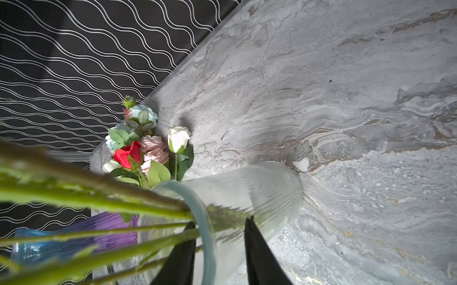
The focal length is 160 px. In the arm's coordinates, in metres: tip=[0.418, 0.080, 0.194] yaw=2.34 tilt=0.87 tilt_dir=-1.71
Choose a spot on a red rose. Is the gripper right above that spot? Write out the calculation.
Red rose: pixel (131, 150)
Going straight down, the gripper lands at: (218, 229)
Gap right in the picture ≈ -0.291 m
Gap up in the picture ≈ 0.070 m
Picture right, in the arm's axes = (cos(yaw), sin(yaw)) = (cos(2.34), sin(2.34)) = (-0.696, 0.718)
Picture up, in the arm's axes = (-sin(yaw), cos(yaw)) = (-0.718, -0.696)
Move = gap right × picture right + gap up × picture up = -0.291 × (-0.696, 0.718) + 0.070 × (-0.718, -0.696) = (0.152, -0.258) m
Goal = tip + move = (0.418, 0.080) + (0.152, -0.258) = (0.570, -0.178) m
Length of the move = √(0.152² + (-0.258)²) = 0.299 m
Lined up (within 0.02 m)? 0.299 ≥ 0.02, so no
